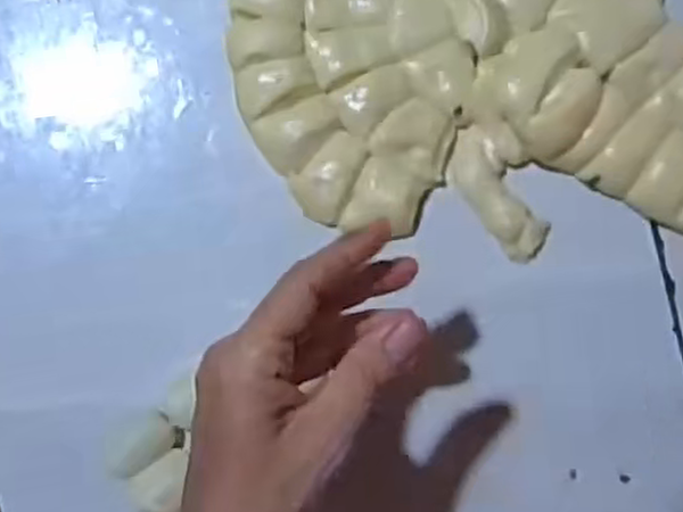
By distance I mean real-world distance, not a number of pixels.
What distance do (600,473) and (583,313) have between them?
8.5cm

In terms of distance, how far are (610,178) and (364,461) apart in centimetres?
19.9

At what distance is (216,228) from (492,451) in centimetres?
19.3

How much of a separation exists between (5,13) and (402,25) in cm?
23.5

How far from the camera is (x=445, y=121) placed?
0.453m

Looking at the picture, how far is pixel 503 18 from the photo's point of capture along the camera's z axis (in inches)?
17.87

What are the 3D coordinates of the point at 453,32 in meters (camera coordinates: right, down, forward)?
(0.059, -0.121, 0.455)

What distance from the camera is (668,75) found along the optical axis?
0.452 m

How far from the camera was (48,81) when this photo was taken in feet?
1.524

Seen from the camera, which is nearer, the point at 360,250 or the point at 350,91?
the point at 360,250

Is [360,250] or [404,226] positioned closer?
[360,250]

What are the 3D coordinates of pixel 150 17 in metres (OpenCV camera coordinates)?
(-0.112, -0.140, 0.466)

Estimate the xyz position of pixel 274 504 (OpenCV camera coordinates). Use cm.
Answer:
(-2.6, 9.3, 30.8)

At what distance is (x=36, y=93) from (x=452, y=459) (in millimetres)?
314

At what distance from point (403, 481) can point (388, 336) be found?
15.8 centimetres

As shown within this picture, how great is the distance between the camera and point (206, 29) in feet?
1.516

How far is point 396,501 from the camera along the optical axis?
0.453 m

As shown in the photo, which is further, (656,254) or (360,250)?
(656,254)

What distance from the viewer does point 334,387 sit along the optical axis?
0.320 meters

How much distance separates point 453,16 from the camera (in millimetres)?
454

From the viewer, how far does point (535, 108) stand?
441 mm
